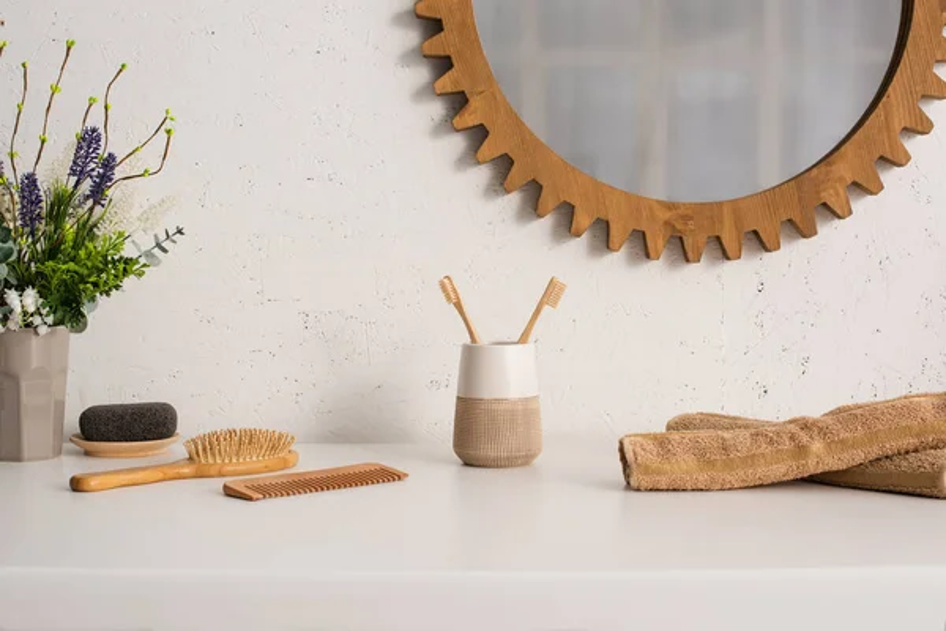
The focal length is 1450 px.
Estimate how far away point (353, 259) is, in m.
1.546
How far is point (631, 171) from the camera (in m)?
1.545
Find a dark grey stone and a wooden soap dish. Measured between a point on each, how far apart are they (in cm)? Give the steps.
Dark grey stone: at (128, 423), depth ≈ 139.7 cm
Wooden soap dish: at (123, 447), depth ≈ 139.3 cm
Offset across the image ≈ 2.3 cm
Depth offset = 139.7 - 139.3 = 0.4 cm
Straight-line distance = √(offset across the image² + depth offset²) = √(2.3² + 0.4²) = 2.3 cm
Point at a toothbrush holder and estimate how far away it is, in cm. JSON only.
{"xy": [499, 406], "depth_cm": 135.2}
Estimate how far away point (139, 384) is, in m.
1.532
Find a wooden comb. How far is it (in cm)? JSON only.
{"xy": [312, 481], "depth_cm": 126.7}
